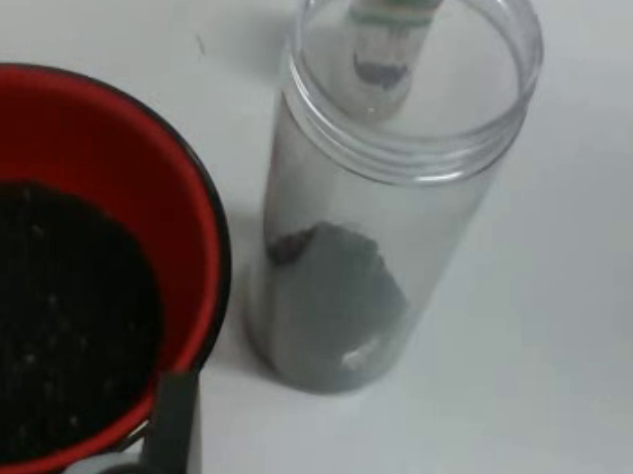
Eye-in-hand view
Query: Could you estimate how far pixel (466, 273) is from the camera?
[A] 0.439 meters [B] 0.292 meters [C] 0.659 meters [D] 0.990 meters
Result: A
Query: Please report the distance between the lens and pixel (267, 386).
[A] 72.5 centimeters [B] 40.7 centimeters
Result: B
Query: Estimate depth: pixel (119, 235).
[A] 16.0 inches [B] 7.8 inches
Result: A
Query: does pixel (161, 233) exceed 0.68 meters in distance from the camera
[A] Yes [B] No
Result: B
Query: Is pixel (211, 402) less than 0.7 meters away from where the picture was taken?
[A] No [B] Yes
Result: B
